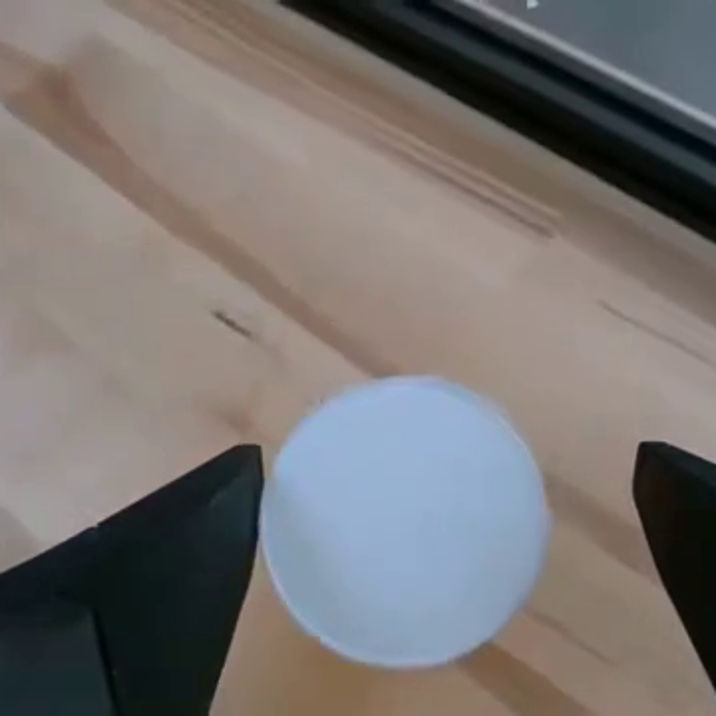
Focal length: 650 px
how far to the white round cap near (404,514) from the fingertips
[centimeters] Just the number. 1.4
